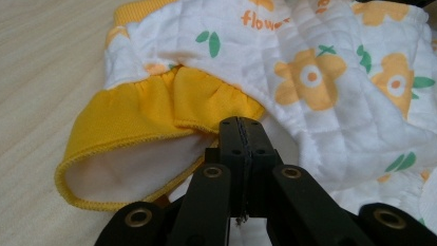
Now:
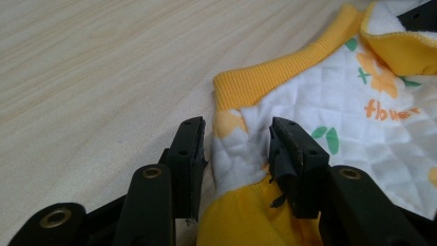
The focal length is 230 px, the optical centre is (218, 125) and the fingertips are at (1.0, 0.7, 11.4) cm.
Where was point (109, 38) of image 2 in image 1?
[31, 6]
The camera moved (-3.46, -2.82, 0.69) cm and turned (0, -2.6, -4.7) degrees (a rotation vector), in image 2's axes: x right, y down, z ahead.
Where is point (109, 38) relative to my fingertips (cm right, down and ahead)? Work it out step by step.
In image 1: (31, 6)
Lens distortion: small
Without the rotation = (31, 6) rotated by (0, 2.6, 4.7) degrees = (58, -4)
Disparity in x = 58 - 109 = -51 px
Pixels from centre = 58 - 218 = -160 px
Depth = (focal length · move right - pixels from centre · move ahead) / disparity = (230 · (-3.46) - (-160) · 0.69) / (-51) = (-795.8 - (-110.4)) / (-51) = -685.4 / (-51) = 13.4 cm
Right of the camera = (x - centre x) · depth / focal length = (109 - 218) · 13.4 / 230 = -6.4 cm
Down from the camera = (y - centre y) · depth / focal length = (38 - 125) · 13.4 / 230 = -5.1 cm
Offset = (right, down, depth) - fingertips = (-6.4, -5.1, 13.4) - (1.0, 0.7, 11.4) = (-7.4, -5.8, 2.0) cm
Would closing now pinch that exact spot? no
